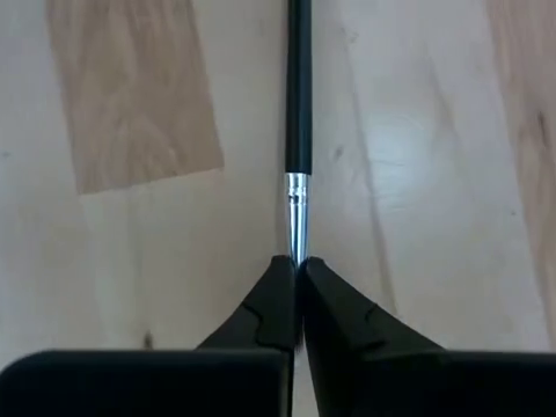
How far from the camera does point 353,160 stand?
0.116 m

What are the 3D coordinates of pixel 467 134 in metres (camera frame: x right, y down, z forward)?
(0.058, -0.022, 0.117)

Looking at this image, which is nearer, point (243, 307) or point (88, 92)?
point (243, 307)

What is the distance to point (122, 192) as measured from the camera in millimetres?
115

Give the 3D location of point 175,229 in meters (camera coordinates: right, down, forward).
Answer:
(-0.032, 0.007, 0.115)

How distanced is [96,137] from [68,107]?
13mm

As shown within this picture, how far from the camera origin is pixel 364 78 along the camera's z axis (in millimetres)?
116

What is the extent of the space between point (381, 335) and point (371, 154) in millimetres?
65

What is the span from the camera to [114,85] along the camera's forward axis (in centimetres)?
11.5

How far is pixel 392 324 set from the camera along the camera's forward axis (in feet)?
0.224

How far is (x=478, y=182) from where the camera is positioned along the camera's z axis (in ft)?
0.383

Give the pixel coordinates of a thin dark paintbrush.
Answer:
[298, 94]

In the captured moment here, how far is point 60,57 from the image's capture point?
0.115m

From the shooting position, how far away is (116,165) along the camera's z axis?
11.5cm

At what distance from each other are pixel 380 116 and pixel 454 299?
0.060 meters

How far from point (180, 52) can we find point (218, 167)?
38 millimetres

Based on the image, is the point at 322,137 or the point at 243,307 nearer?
the point at 243,307
